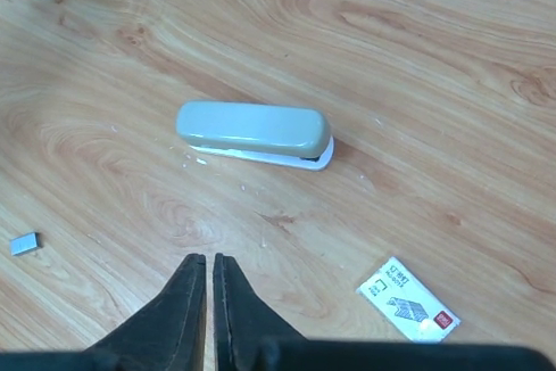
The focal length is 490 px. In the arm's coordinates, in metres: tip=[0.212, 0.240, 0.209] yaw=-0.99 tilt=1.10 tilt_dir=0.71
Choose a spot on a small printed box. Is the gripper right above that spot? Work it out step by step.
Small printed box: pixel (396, 293)
Spot straight below the gripper: (278, 289)
Offset right in the image: about 0.075 m
Offset up in the image: about -0.004 m
Image right, in the arm's axes = (cos(yaw), sin(yaw)) = (cos(-0.99), sin(-0.99)) = (0.549, -0.836)
Image up, in the arm's axes = (-sin(yaw), cos(yaw)) = (0.836, 0.549)
Move = offset right * image right + offset up * image up = 0.075 * (0.549, -0.836) + (-0.004) * (0.836, 0.549) = (0.038, -0.065) m
Goal = tip + move = (0.212, 0.240) + (0.038, -0.065) = (0.250, 0.175) m
Length of the move = sqrt(0.038^2 + (-0.065)^2) = 0.075 m
Lined up (within 0.02 m)? 0.075 >= 0.02, so no
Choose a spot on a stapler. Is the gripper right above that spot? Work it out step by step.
Stapler: pixel (265, 133)
Spot straight below the gripper: (278, 289)
Offset right in the image: about 0.003 m
Offset up in the image: about 0.095 m
Image right, in the arm's axes = (cos(yaw), sin(yaw)) = (cos(-0.99), sin(-0.99)) = (0.549, -0.836)
Image up, in the arm's axes = (-sin(yaw), cos(yaw)) = (0.836, 0.549)
Move = offset right * image right + offset up * image up = 0.003 * (0.549, -0.836) + 0.095 * (0.836, 0.549) = (0.081, 0.050) m
Goal = tip + move = (0.212, 0.240) + (0.081, 0.050) = (0.293, 0.290) m
Length of the move = sqrt(0.081^2 + 0.050^2) = 0.095 m
Lined up (within 0.02 m)? 0.095 >= 0.02, so no
